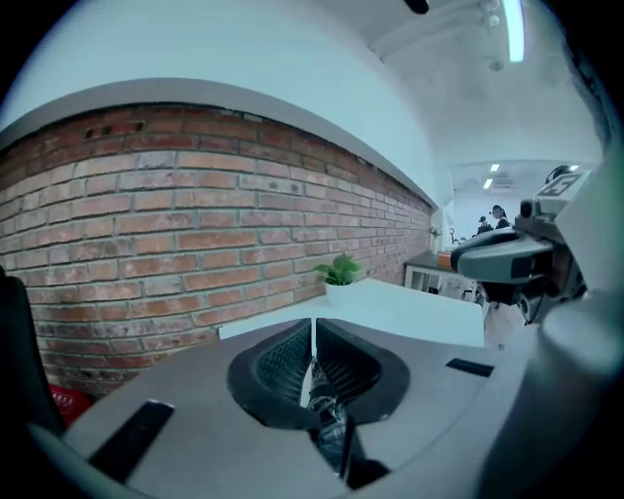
Camera distance of the table at pixel [409, 312]? Round it. Use a full sentence.
The scene depth at the table at pixel [409, 312] is 18 in.
For my depth test, please say which of pixel [226, 149] and pixel [342, 119] is the farther object. Use a full sentence.
Comparing how far pixel [226, 149] and pixel [342, 119] are from the camera, the farther is pixel [342, 119].
Check: pixel [234, 166] nearer than 10 in to camera? Write 1 for yes and 0 for no.
0
Tell me how far into the scene pixel [438, 172] sits, measured from the camera. Round it. Use a full sentence.
Pixel [438, 172] appears at a camera distance of 65 in.
does pixel [324, 234] sit closer to the lens than pixel [290, 154] does
Write 1 for yes and 0 for no.
0
